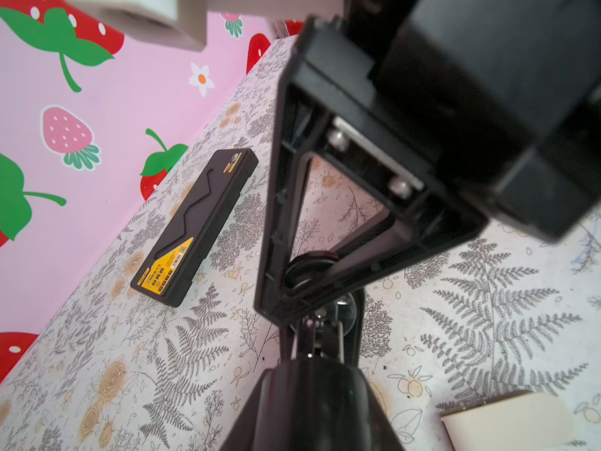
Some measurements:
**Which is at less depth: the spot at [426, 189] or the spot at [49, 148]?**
The spot at [426, 189]

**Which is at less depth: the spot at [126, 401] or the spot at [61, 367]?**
The spot at [126, 401]

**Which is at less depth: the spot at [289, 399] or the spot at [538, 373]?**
The spot at [289, 399]

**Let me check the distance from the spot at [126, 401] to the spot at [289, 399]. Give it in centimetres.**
34.2cm

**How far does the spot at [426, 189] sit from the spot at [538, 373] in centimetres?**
19.2cm

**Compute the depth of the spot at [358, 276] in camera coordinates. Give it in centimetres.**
8.2cm

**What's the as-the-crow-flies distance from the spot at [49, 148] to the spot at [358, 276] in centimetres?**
58.6cm

